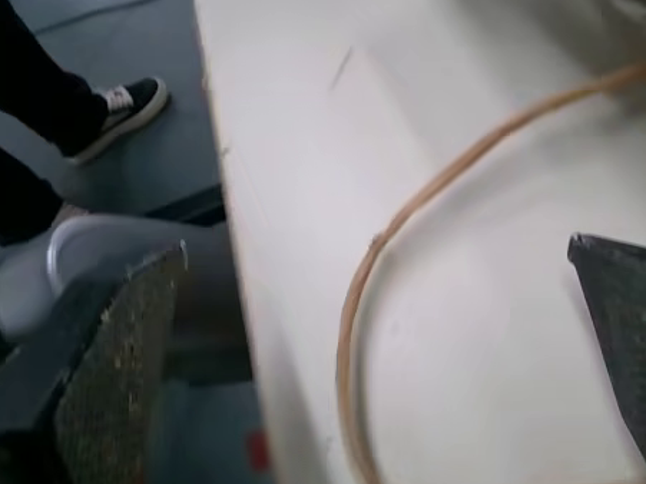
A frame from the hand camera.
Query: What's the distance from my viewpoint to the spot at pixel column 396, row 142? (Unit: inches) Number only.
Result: 6.2
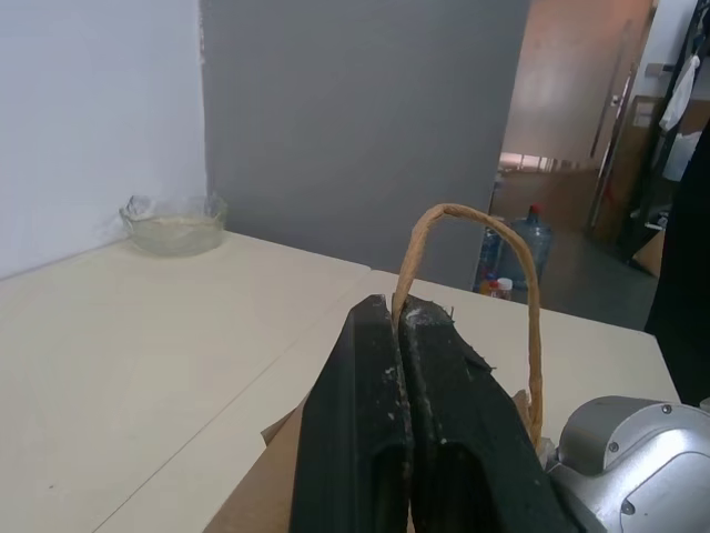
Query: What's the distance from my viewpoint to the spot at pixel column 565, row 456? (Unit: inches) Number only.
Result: 8.0
